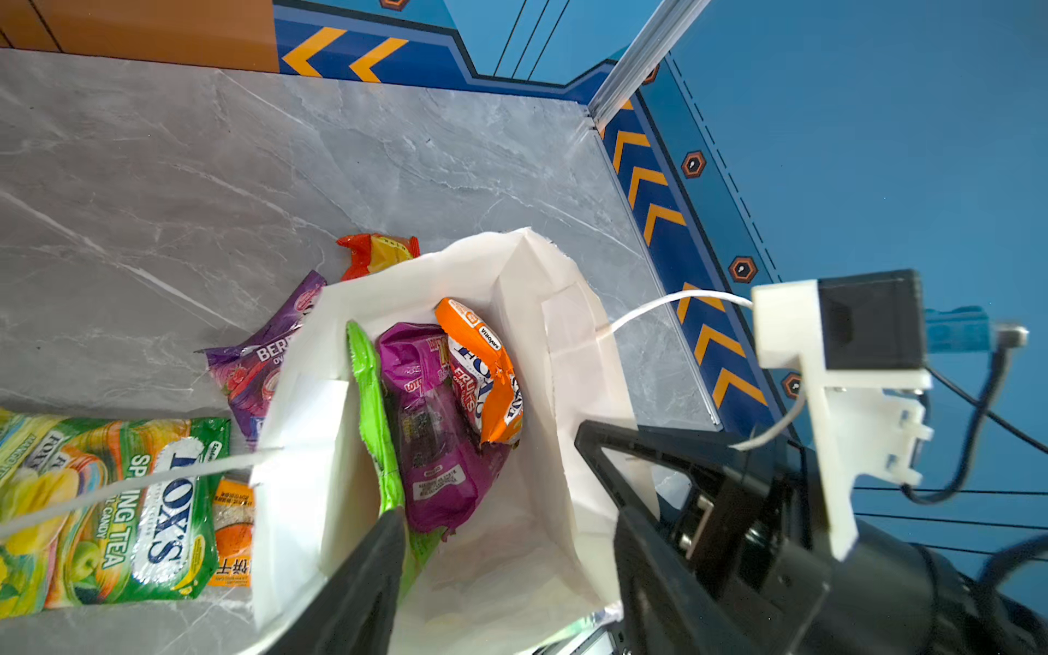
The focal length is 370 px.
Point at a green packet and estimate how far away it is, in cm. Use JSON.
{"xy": [129, 549], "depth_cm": 27.6}
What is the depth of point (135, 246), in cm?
35.6
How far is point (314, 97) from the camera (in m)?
0.49
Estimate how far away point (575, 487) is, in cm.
21.0
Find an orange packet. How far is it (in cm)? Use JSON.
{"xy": [482, 367], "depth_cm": 25.6}
